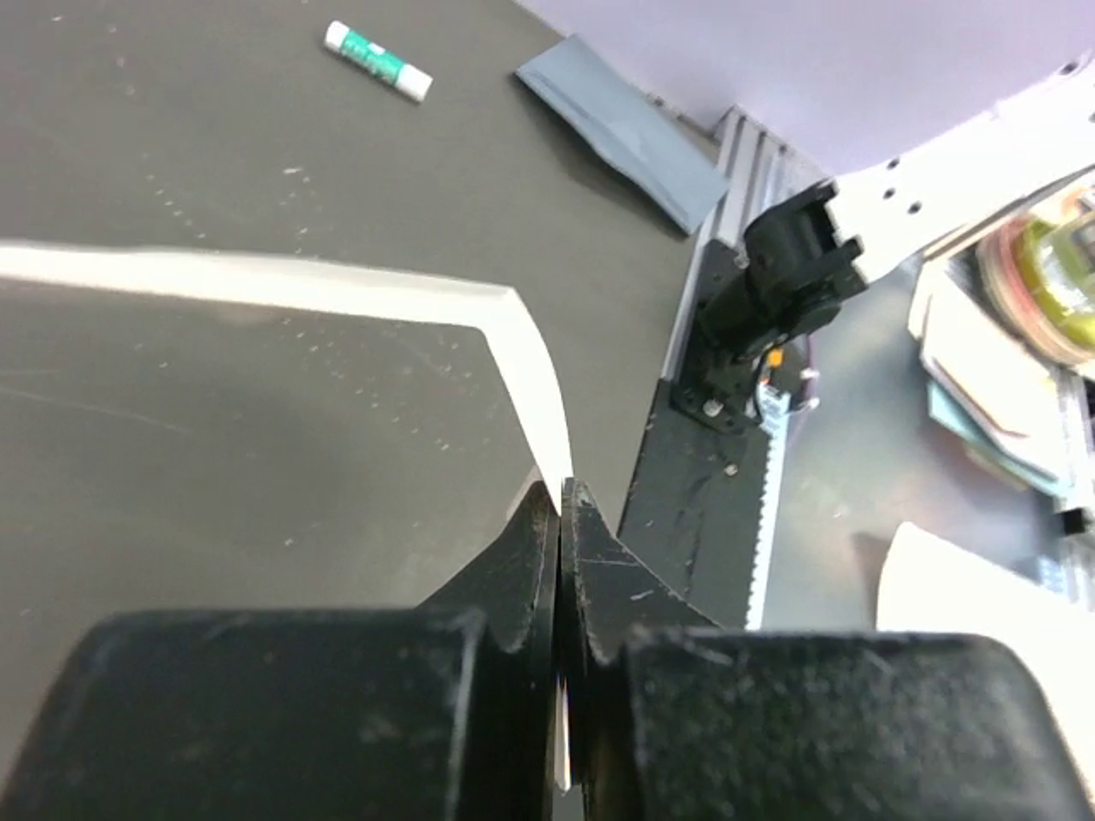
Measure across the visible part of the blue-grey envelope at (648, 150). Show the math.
Physical span ≈ 21.7 cm
Edges: (541, 53), (711, 206)
Span in the image = √((711 − 541)² + (206 − 53)²) = 229 px
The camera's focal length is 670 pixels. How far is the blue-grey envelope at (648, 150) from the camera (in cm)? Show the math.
Distance from the camera = focal length × physical span ÷ span in the image = 670 × 21.7 ÷ 229 = 63.5 cm
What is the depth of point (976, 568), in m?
0.585
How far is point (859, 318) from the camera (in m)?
0.699
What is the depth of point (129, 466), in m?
0.346
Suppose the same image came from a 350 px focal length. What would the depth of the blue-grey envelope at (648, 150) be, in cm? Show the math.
Distance from the camera = focal length × physical span ÷ span in the image = 350 × 21.7 ÷ 229 = 33.2 cm
